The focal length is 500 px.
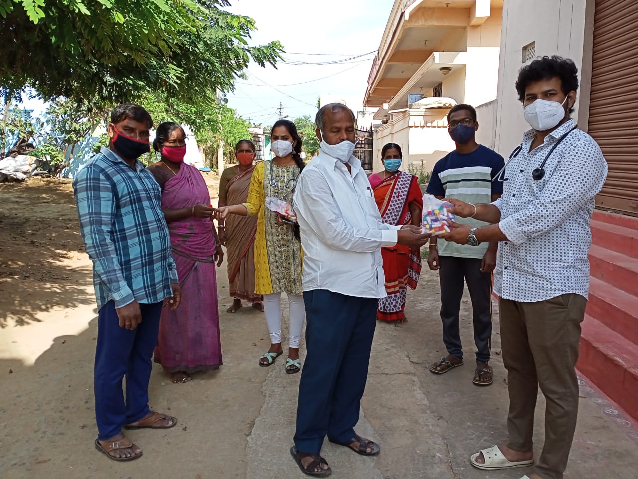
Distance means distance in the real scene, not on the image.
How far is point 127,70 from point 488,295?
5.71 m

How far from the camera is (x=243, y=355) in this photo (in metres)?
4.14

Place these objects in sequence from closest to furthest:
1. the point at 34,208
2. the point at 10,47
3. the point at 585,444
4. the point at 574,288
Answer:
the point at 574,288
the point at 585,444
the point at 10,47
the point at 34,208

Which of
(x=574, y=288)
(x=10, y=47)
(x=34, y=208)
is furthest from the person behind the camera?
(x=34, y=208)

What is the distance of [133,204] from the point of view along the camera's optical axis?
8.71ft

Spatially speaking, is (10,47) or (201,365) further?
(10,47)

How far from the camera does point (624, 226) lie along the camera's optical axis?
4.69m

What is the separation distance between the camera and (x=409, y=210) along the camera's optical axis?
470 centimetres

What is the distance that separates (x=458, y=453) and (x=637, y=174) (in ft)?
11.6

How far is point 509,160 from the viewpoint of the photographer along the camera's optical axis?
8.51 feet

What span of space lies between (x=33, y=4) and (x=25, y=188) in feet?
45.2

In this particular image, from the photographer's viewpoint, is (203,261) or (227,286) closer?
(203,261)

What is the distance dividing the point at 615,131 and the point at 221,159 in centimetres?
2585

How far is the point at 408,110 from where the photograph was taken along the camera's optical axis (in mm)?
13992

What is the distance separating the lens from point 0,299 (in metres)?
5.33

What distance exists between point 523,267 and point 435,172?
5.33 ft

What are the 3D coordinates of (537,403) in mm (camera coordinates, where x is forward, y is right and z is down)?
(3193, 1402, 1054)

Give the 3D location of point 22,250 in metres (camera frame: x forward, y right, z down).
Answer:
(7.79, -4.64, 0.17)

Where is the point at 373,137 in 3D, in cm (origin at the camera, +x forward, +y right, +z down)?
(2712, 297, -553)

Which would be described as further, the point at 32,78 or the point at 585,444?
the point at 32,78

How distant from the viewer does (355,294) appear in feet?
7.79

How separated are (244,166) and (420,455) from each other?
3563 millimetres

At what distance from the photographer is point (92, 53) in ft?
16.8
